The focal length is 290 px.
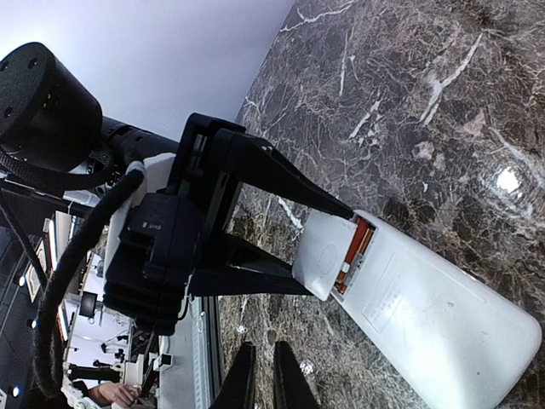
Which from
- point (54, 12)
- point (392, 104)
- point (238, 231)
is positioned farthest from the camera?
point (54, 12)

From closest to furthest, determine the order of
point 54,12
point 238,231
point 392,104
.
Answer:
point 392,104 → point 238,231 → point 54,12

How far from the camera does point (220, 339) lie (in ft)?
1.186

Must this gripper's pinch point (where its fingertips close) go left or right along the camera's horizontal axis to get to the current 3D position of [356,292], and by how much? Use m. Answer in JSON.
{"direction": "right", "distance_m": 0.050}

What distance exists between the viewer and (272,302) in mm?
267

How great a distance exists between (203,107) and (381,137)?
523 mm

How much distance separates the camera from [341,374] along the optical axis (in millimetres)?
160

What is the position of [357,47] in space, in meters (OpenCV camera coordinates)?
(0.089, -0.151, 0.241)

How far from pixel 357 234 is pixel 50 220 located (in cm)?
111.6

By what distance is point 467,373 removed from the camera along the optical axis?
79 millimetres

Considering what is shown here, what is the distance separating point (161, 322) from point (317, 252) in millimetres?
107

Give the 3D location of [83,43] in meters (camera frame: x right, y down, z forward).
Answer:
(-0.400, -0.359, 0.493)

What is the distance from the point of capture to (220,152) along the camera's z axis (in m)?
0.140

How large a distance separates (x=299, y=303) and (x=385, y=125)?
151 mm

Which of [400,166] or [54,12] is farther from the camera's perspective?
[54,12]

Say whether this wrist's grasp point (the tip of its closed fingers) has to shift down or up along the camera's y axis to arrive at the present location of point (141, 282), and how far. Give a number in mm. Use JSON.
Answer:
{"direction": "up", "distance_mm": 30}

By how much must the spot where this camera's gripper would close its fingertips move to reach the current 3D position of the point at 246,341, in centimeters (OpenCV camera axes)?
(-2.0, 9.4, 19.8)

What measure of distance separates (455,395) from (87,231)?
14.1cm

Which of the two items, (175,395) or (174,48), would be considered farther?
(174,48)

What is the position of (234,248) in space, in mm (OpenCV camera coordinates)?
(-20, 29, 195)

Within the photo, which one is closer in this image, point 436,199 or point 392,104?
point 436,199

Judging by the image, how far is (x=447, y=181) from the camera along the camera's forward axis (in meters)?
0.132

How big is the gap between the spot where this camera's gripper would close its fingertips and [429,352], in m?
0.069

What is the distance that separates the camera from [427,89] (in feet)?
0.511

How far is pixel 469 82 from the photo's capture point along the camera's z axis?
12.6 cm

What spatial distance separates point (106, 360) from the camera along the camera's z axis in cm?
287.1

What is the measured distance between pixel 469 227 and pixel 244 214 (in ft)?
1.023
